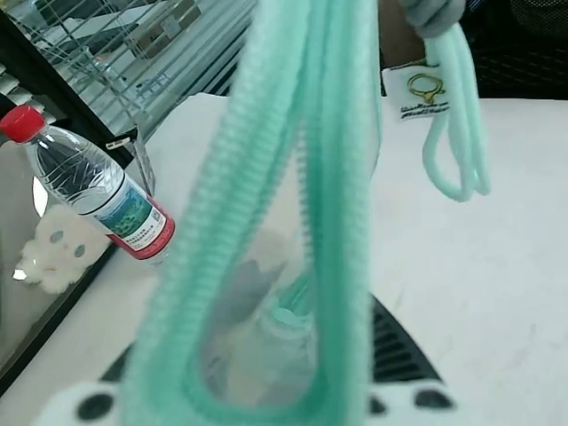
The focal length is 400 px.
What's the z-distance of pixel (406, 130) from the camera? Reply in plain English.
It's 17.6 in away.

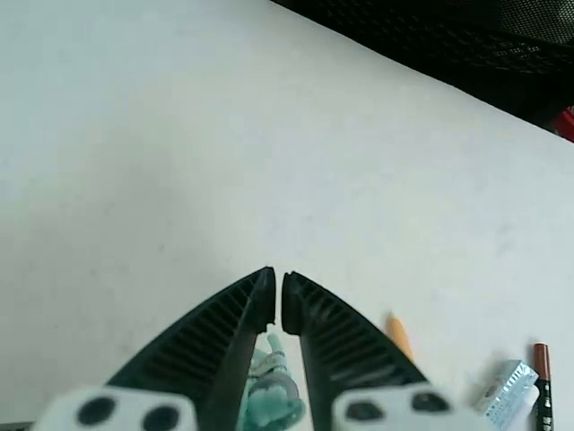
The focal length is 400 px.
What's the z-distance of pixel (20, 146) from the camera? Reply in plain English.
It's 12.6 in away.

